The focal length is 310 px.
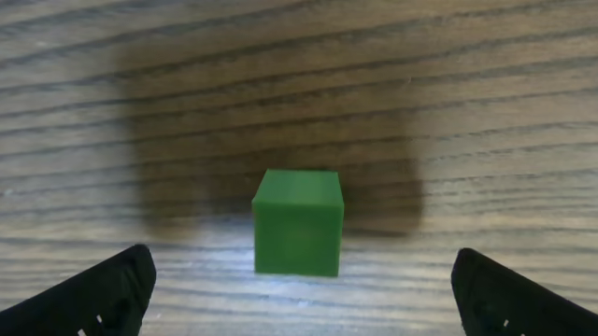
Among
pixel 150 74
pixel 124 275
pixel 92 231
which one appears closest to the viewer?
pixel 124 275

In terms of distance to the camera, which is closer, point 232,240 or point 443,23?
point 443,23

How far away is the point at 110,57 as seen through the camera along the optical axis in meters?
0.103

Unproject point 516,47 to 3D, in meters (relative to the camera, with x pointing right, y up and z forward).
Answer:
(0.070, 0.040, 0.098)

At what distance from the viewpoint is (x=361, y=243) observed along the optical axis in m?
0.121

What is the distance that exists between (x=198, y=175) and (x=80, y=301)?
0.180 feet

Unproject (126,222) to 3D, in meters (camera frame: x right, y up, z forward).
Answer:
(-0.069, -0.021, 0.122)

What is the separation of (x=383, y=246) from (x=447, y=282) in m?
0.032

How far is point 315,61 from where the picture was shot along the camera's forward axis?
9.9 centimetres

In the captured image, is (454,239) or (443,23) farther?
(454,239)

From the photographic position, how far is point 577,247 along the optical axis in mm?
121

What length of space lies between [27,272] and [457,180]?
18.3 centimetres

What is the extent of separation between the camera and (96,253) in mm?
128

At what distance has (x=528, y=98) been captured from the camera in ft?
0.335

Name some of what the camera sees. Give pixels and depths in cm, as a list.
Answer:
- green cube [298,222]: 8.9 cm
- bench [486,111]: 10.4 cm

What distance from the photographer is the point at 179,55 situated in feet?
0.330

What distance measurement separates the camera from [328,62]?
99 millimetres

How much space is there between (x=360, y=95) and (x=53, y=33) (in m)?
0.106
